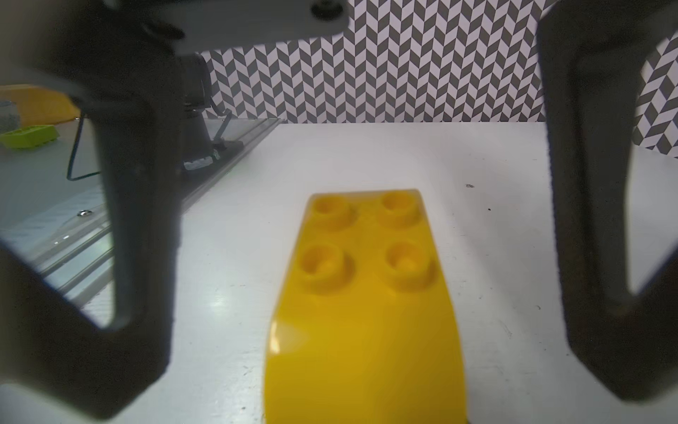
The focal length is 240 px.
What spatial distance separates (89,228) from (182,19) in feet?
0.83

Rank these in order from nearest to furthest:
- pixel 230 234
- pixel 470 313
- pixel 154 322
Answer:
1. pixel 154 322
2. pixel 470 313
3. pixel 230 234

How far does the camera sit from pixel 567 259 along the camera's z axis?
2.38 inches

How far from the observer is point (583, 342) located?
0.06 metres

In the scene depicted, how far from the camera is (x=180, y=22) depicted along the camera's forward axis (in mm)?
61

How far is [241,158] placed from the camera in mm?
346

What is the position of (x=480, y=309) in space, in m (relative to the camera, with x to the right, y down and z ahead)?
(0.079, 0.052, 0.145)

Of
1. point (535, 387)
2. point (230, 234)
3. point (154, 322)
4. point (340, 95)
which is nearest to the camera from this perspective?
point (154, 322)

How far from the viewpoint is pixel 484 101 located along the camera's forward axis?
0.53 metres

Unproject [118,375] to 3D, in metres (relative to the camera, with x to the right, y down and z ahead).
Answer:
(-0.054, 0.034, 0.056)

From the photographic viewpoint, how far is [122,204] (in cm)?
5.8

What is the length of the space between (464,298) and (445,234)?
2.58 inches

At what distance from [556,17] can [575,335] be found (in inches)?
3.13

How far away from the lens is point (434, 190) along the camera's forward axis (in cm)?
27.2

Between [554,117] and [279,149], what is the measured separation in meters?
0.37

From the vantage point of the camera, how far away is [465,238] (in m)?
0.20

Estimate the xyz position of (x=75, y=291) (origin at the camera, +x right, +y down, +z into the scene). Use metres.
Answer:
(-0.187, 0.046, 0.161)

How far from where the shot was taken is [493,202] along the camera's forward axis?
24.9 cm

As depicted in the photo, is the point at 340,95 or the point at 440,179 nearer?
the point at 440,179

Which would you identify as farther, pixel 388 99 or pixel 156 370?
pixel 388 99

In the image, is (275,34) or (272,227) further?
(272,227)

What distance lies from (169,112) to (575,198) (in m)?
0.11

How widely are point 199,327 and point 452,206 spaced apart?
231 millimetres
